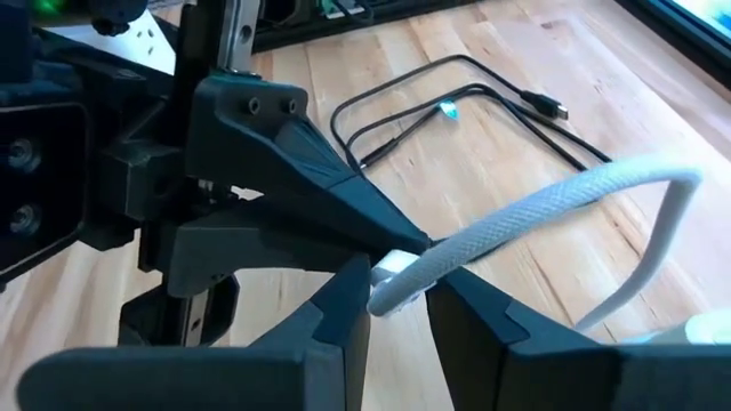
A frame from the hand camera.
Depth-wise, which is further back, the spot at pixel [656, 192] or the spot at pixel [701, 77]?
The spot at pixel [701, 77]
Tell me: the spot at pixel [399, 296] or the spot at pixel [588, 117], which is nearer the camera?
The spot at pixel [399, 296]
Along the viewing direction, how far away is the spot at pixel [441, 231] (millimetres)?
281 mm
distance from camera to the spot at pixel [385, 212] (millimetres)?
123 mm
